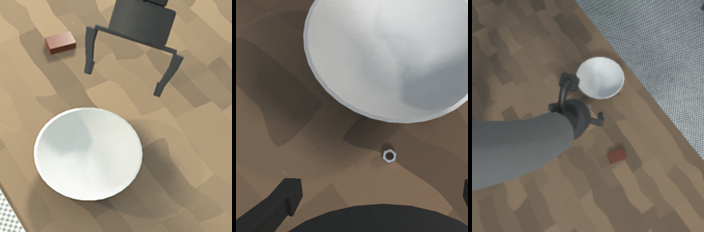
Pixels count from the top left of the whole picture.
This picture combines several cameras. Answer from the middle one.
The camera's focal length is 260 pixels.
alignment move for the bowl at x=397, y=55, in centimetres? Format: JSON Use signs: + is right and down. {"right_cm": 1.3, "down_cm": -6.4}
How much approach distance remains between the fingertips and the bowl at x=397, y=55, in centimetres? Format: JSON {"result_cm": 11.2}
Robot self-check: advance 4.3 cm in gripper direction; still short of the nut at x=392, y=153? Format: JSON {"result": true}
